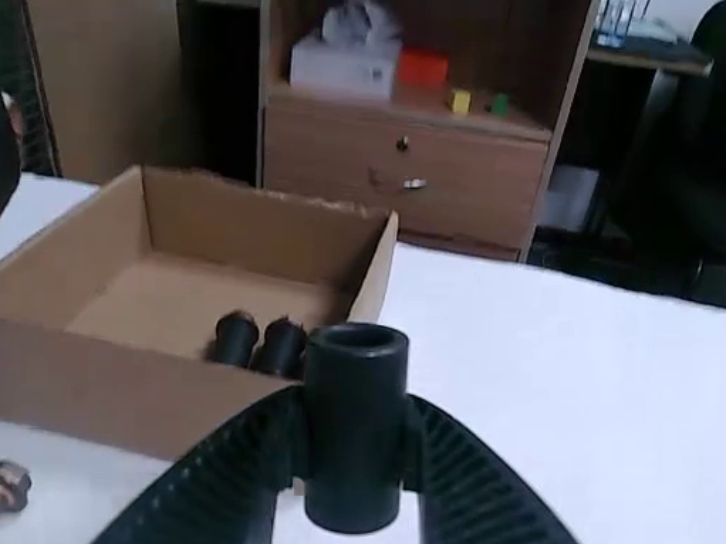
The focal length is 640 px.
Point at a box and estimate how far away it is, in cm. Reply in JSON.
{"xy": [121, 377], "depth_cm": 24.2}
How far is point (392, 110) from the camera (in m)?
1.12
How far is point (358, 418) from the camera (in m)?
0.12
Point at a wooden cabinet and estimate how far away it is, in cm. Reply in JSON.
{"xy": [405, 156], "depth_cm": 114.4}
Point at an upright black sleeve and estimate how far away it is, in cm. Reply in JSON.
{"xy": [355, 401], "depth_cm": 12.0}
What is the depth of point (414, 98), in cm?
119.0
